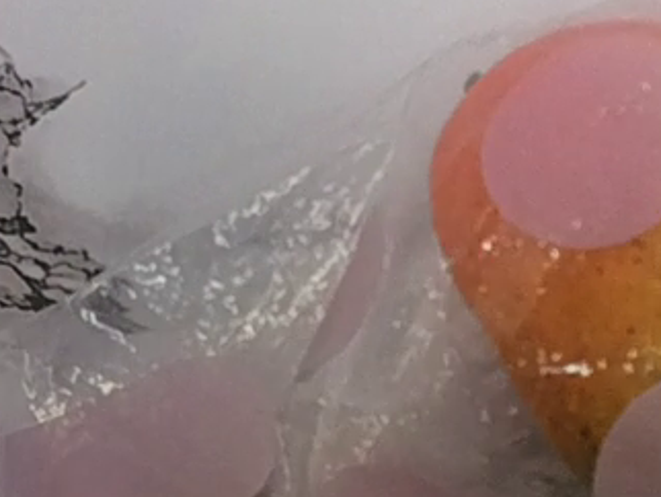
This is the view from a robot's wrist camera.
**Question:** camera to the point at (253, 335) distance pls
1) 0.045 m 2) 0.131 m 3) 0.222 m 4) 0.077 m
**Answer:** 2) 0.131 m

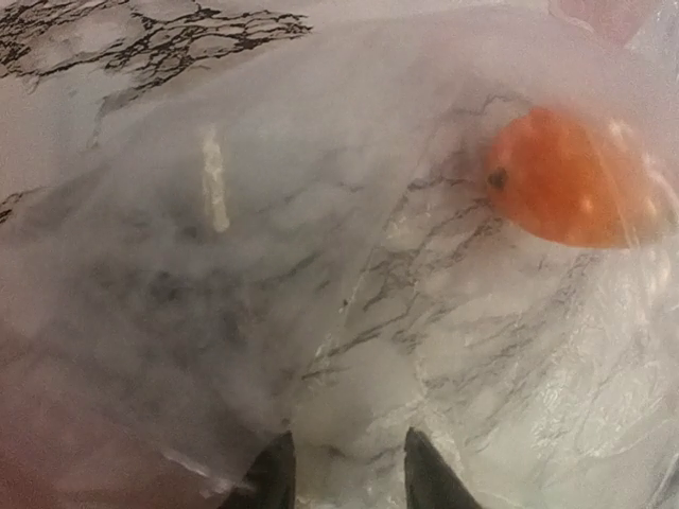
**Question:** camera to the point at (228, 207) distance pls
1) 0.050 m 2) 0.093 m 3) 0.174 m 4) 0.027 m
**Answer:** 2) 0.093 m

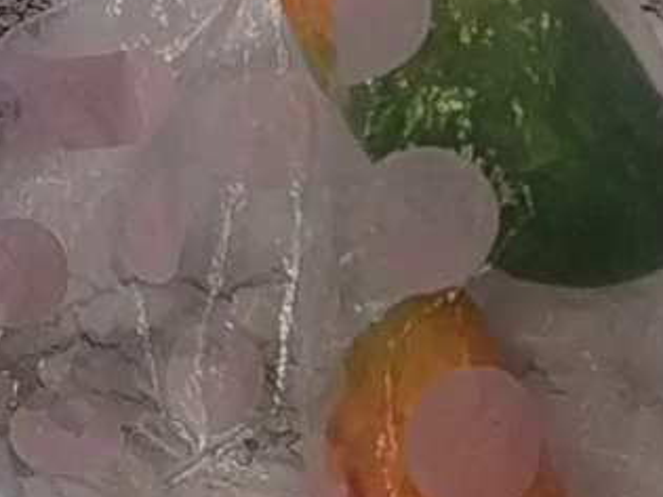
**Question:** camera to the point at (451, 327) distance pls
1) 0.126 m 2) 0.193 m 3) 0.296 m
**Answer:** 1) 0.126 m

